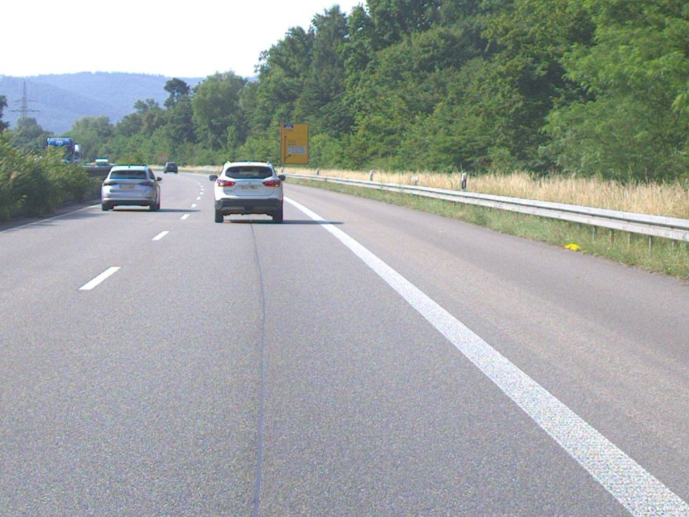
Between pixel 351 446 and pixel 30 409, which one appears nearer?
pixel 351 446

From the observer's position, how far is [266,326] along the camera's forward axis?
70.1 feet

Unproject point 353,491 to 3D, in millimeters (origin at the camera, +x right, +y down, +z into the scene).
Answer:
(43, 1092, 10782)

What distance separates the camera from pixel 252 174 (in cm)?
5778

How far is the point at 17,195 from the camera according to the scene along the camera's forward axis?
185 ft

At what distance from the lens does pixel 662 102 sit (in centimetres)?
6697

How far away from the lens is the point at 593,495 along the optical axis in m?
10.7

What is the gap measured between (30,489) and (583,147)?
65.5 m

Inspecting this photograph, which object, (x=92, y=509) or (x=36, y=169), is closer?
(x=92, y=509)

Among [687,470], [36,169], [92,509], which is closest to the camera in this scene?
[92,509]

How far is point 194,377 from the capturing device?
16328 mm

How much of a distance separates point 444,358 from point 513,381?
6.08 feet

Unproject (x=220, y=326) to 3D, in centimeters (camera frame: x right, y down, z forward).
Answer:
(-116, 63, 2125)

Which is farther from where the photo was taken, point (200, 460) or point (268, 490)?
point (200, 460)

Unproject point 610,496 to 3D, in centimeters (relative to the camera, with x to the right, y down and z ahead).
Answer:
(125, 111, 1076)

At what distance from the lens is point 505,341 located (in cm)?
2002

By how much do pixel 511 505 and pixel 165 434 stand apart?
3.08 m

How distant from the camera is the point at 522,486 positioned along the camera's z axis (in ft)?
36.2

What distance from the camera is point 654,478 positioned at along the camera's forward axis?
11361mm

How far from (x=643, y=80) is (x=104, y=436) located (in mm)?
54162

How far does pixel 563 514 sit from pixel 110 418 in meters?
4.28

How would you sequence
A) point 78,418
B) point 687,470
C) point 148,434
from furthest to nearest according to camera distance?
1. point 78,418
2. point 148,434
3. point 687,470

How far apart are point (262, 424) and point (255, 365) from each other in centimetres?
381
